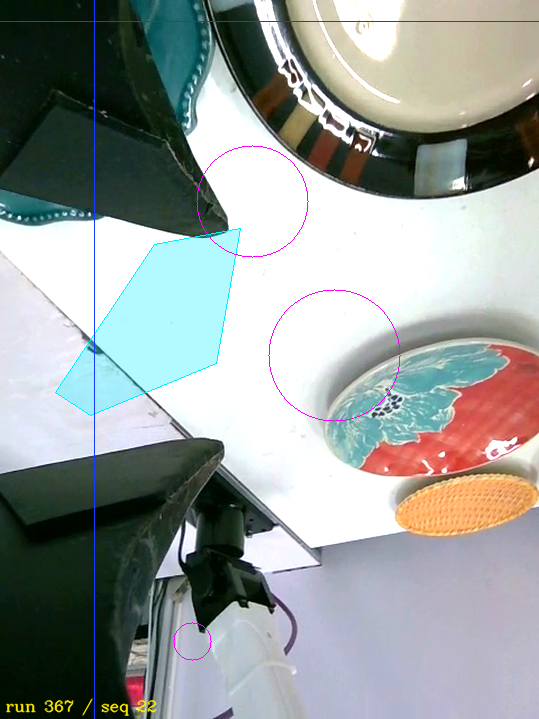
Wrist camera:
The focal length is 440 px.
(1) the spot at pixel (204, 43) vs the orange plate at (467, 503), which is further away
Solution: the orange plate at (467, 503)
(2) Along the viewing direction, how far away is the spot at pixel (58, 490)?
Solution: 9.3 cm
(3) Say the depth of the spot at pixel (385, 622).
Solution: 66.9 cm
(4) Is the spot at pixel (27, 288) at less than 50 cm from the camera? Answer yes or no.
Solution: yes
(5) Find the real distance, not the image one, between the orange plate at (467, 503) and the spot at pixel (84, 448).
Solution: 49.3 cm
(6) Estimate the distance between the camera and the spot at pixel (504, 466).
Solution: 52.9 cm
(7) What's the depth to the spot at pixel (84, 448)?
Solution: 48.4 cm
